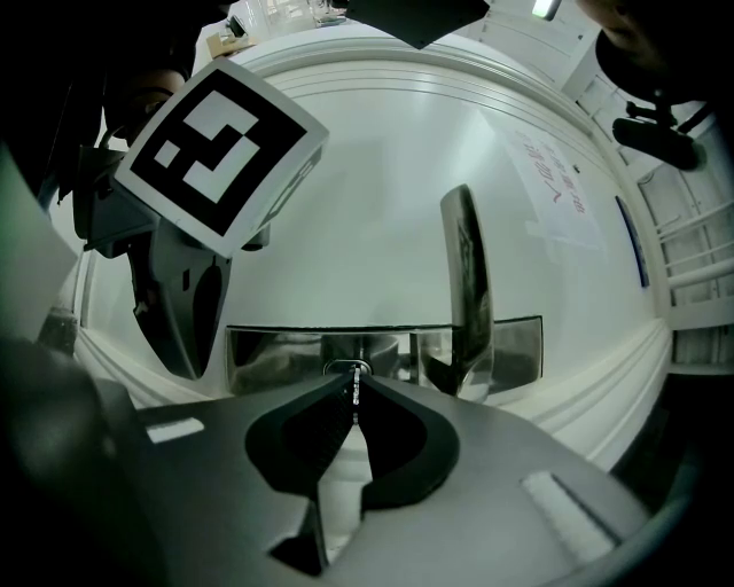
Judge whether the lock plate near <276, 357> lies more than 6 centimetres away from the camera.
yes
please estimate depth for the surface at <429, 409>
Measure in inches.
2.6 inches
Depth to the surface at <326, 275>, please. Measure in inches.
6.2 inches
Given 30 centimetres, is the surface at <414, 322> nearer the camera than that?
yes
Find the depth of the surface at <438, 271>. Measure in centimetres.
15.4 centimetres
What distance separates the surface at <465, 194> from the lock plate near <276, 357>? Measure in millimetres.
184 millimetres
